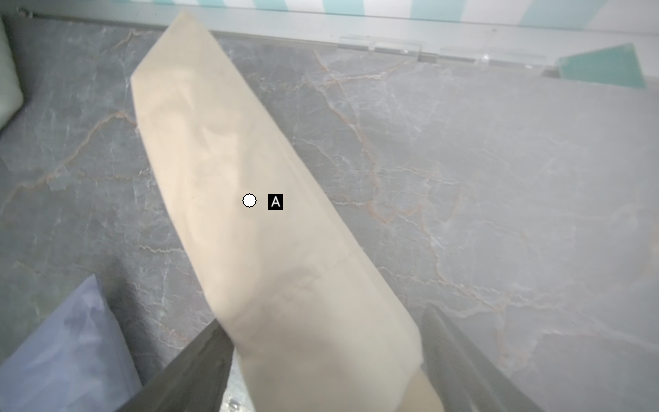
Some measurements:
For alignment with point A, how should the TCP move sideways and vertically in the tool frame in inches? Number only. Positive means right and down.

[-1.1, -2.0]

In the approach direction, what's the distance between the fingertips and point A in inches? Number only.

0.4

